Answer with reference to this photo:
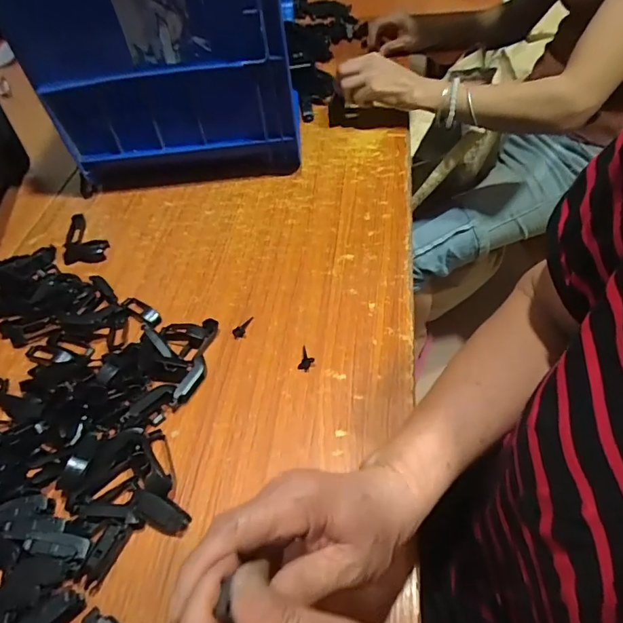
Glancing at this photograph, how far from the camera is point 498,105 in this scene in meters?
0.58

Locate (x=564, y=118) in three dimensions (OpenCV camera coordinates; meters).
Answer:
(0.322, -0.246, 0.578)

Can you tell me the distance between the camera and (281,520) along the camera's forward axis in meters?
0.23

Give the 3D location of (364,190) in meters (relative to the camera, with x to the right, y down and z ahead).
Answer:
(0.069, -0.157, 0.587)

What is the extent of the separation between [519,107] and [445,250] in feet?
0.78

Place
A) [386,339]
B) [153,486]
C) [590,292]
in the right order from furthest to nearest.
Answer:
1. [386,339]
2. [153,486]
3. [590,292]

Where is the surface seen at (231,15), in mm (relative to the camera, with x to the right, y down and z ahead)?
(-83, -307, 472)

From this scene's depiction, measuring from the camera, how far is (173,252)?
0.56 m

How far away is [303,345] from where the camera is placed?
449mm

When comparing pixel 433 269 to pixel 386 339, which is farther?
pixel 433 269

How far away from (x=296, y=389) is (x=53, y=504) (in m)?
0.22

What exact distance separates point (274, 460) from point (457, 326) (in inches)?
33.19

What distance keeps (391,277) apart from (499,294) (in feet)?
2.22

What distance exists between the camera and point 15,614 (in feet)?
1.03

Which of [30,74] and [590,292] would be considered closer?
[590,292]

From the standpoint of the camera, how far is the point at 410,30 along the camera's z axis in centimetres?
79.3

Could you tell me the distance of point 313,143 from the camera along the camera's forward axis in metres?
0.66

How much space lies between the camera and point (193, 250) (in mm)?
554

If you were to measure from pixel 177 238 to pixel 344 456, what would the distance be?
1.144ft

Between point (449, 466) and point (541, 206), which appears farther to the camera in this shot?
point (541, 206)

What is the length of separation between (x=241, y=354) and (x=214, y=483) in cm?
12.7

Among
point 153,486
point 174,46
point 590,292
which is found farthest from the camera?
point 174,46

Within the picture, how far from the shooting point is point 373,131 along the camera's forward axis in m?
0.66
